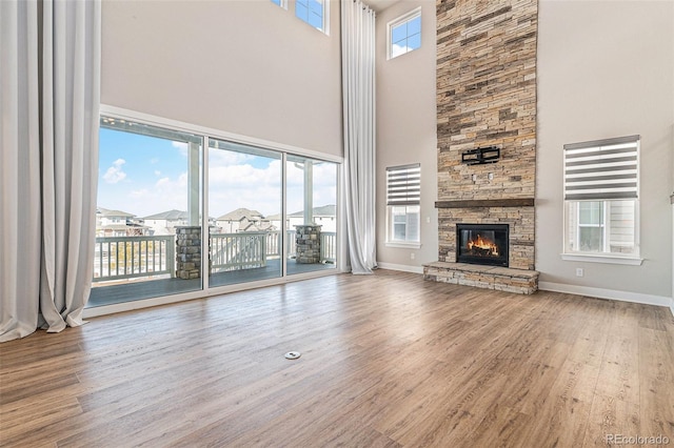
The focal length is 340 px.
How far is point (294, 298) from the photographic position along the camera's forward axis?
468 centimetres

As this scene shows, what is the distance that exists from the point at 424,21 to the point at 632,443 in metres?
7.23

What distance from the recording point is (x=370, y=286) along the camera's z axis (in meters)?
5.52

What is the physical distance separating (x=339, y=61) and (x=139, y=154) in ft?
14.1

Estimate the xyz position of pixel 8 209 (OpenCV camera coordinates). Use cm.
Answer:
(-304, -13, 312)

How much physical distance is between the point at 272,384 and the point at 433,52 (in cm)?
665

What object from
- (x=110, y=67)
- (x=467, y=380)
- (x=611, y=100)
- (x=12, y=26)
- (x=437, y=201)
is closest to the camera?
(x=467, y=380)

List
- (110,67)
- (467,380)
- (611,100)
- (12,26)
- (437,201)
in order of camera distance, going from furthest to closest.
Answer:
(437,201) → (611,100) → (110,67) → (12,26) → (467,380)

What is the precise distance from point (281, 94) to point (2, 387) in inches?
194

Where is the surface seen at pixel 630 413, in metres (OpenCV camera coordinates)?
(1.69, 1.09, 1.94)

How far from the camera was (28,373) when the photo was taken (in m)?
2.39

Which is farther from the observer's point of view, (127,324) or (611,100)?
(611,100)

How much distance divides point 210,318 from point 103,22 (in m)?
3.48

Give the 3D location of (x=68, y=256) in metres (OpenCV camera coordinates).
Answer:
(-2.75, 0.33, 3.45)

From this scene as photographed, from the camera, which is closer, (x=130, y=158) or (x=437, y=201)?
(x=130, y=158)

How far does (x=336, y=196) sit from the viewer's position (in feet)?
22.5

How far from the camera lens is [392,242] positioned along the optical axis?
23.8ft

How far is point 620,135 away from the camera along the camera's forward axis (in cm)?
462

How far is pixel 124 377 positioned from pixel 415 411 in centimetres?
198

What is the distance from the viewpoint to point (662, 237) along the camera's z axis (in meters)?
4.34

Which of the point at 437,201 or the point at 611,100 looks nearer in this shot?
the point at 611,100

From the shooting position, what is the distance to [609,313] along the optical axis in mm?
3990

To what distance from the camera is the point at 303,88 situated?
239 inches
